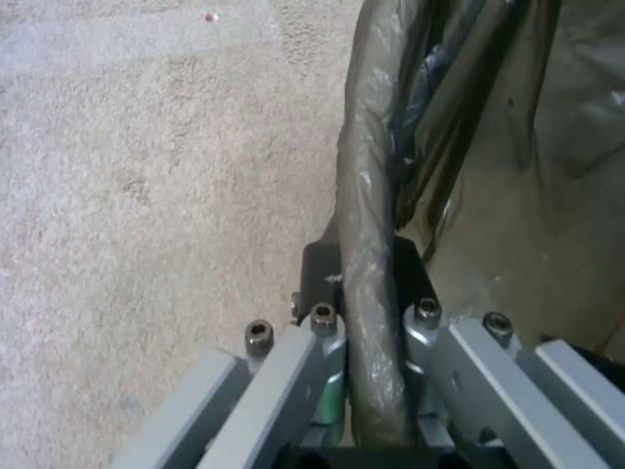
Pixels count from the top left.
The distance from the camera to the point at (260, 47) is 352 mm.
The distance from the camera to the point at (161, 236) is 292 mm.
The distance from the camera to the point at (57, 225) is 282 mm.
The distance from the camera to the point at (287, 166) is 326 mm.
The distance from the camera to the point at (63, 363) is 259 mm.
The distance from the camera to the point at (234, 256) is 297 mm.
